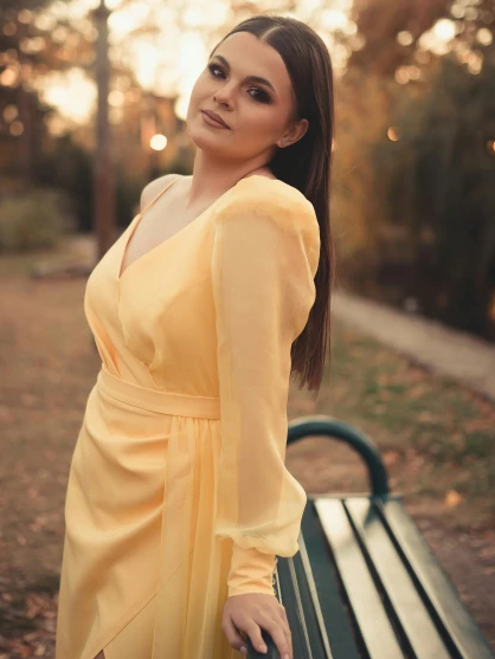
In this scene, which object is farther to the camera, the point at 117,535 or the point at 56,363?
the point at 56,363

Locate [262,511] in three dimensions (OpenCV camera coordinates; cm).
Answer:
(3, 31, 134)

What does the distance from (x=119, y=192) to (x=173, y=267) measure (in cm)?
2803

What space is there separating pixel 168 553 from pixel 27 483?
124 inches

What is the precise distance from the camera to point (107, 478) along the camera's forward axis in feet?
5.07

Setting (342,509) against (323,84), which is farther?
(342,509)

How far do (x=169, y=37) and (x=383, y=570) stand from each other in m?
24.1

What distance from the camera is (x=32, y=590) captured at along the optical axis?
10.5 feet

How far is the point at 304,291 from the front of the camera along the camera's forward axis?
1.35 meters

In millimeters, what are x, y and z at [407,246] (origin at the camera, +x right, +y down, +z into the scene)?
(2673, -1384, 12999)

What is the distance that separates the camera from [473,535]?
3911mm

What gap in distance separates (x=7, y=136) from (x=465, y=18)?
845 inches

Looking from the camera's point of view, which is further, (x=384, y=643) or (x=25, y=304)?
(x=25, y=304)

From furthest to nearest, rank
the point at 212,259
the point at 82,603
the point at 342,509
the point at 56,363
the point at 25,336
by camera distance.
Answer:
the point at 25,336 > the point at 56,363 > the point at 342,509 > the point at 82,603 > the point at 212,259

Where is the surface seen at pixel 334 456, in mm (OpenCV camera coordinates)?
(556, 810, 5008)

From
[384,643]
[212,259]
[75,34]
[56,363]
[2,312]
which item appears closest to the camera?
[212,259]

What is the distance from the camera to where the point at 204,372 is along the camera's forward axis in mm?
1435

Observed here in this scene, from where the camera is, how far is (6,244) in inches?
736

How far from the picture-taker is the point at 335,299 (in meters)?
11.8

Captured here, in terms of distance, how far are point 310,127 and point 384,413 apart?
4.53 m

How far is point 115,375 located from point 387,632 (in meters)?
1.04

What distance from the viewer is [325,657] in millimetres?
1864

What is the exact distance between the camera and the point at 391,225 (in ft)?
43.6
